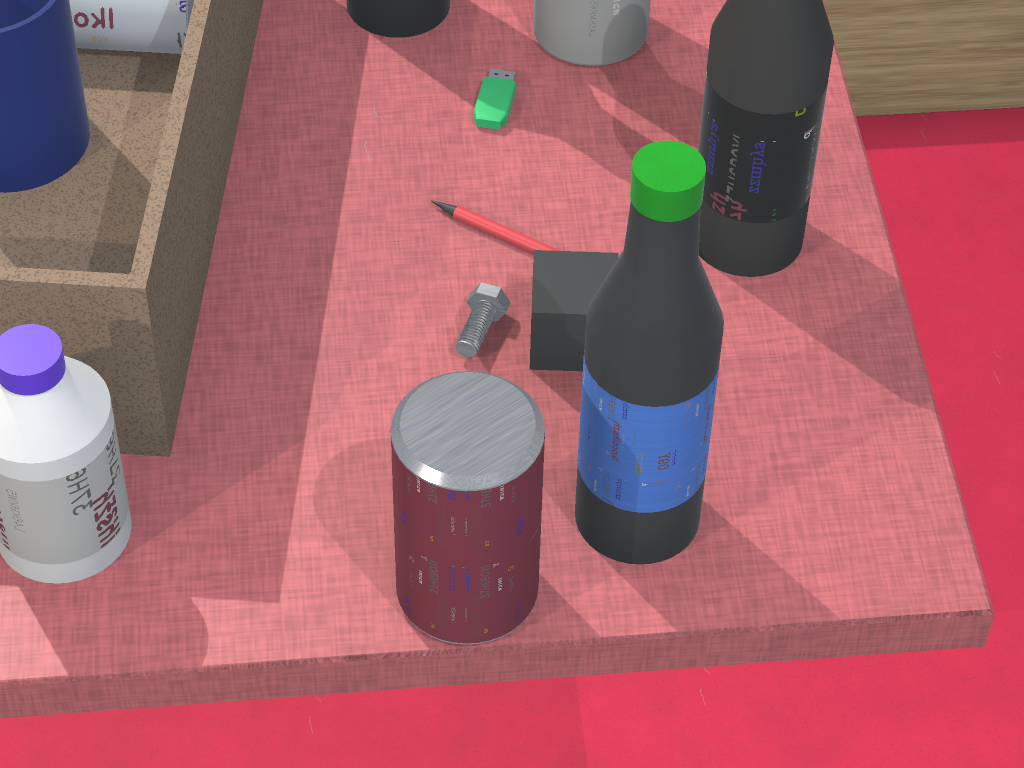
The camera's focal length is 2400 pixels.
(1) need distance the spot at x=504, y=463 to the plug at x=495, y=99
Measure in meters. Number only.
Solution: 0.367
(2) Please tell me the depth of the block at x=563, y=305 as seen from the camera. Measure in meters. Number only.
Solution: 1.177
(3) What's the range from the camera to the plug at x=495, y=99, in meters? Number only.
Solution: 1.324
(4) How far is the spot at x=510, y=466 from the block at x=563, y=305, in meters? Number only.
Solution: 0.185
(5) Looking at this photo, is the spot at x=978, y=569 or the spot at x=243, y=83 farther from where the picture was taken?
Solution: spot at x=243, y=83
(6) Compare the depth of the spot at x=698, y=35 and the spot at x=510, y=466. Which is farther?
Solution: spot at x=698, y=35
(7) Judging by depth only, is the spot at x=533, y=389 nearer to the viewer than the bottle at x=650, y=371?
Solution: No.
